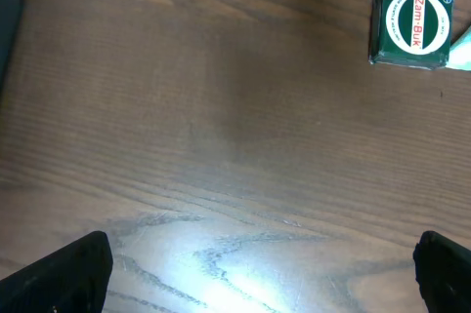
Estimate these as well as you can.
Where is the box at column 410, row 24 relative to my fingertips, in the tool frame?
12.5 cm right, 4.1 cm up and 20.6 cm forward
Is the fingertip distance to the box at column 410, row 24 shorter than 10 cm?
nope
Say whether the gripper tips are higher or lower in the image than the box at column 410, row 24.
lower
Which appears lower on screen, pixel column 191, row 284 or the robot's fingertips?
pixel column 191, row 284
